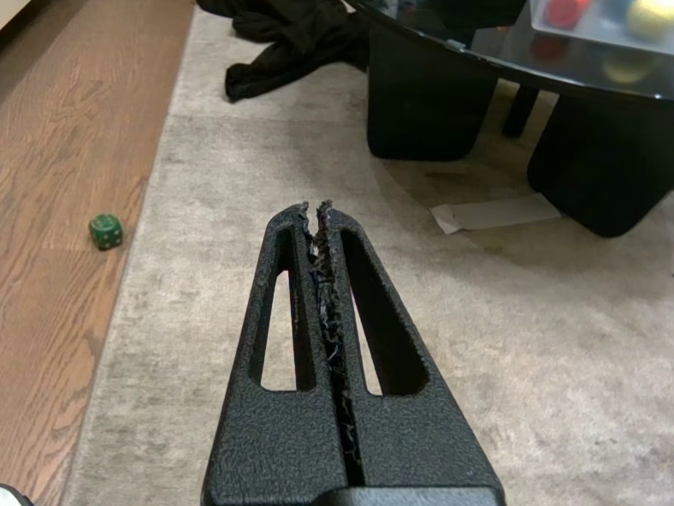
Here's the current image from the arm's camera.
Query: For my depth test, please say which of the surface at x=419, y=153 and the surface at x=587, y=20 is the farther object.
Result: The surface at x=419, y=153
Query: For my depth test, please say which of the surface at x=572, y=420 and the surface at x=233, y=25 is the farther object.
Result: The surface at x=233, y=25
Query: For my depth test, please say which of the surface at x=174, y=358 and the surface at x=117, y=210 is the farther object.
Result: The surface at x=117, y=210
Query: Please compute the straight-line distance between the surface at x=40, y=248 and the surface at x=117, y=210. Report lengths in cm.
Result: About 16.2 centimetres
